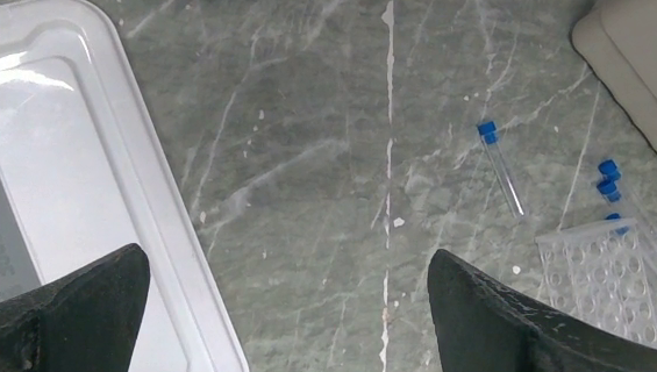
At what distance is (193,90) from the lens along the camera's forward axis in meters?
0.341

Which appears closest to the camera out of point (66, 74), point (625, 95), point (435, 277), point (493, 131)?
point (435, 277)

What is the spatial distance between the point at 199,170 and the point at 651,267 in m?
0.411

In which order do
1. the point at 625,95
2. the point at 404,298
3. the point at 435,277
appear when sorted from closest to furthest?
1. the point at 435,277
2. the point at 404,298
3. the point at 625,95

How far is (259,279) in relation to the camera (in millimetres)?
339

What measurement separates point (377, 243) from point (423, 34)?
0.574 ft

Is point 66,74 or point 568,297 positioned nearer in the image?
point 66,74

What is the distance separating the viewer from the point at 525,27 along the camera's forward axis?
451 mm

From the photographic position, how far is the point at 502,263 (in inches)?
16.10

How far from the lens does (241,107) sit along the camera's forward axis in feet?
1.151

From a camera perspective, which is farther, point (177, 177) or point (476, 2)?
point (476, 2)

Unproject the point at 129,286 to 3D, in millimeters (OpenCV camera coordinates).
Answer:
(-53, 27, 130)

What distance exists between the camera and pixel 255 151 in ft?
1.148

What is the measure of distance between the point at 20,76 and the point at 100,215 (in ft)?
0.316

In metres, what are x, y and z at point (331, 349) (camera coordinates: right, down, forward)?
(0.002, 0.115, 0.349)

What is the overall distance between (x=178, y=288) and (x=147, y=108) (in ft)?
0.394

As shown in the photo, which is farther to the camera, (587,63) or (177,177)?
(587,63)

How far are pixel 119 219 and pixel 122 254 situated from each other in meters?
0.187

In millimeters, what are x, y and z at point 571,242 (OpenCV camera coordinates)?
(206, 48, 433)

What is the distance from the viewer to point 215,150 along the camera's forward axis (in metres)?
0.340

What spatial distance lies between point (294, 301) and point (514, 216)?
7.83 inches

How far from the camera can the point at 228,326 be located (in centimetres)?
32.0

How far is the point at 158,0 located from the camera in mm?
340
